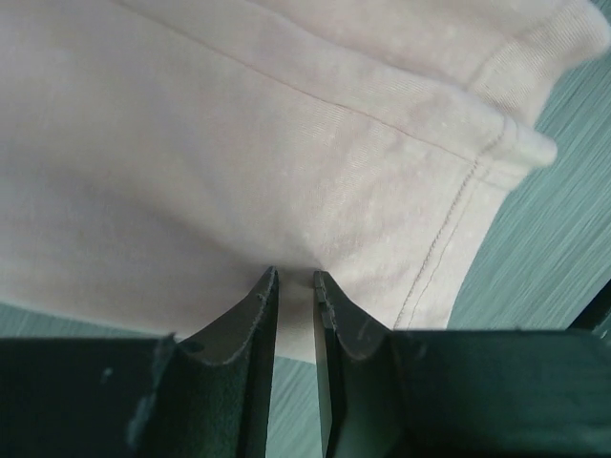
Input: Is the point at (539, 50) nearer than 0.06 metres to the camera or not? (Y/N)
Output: N
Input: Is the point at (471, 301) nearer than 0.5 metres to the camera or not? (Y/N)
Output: Y
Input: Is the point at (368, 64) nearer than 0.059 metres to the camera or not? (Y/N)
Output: N
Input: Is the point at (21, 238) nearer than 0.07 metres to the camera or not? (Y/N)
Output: N
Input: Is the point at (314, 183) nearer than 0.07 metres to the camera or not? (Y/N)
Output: N
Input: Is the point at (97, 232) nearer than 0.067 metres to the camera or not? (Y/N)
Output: N
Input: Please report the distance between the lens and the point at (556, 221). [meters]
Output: 0.177
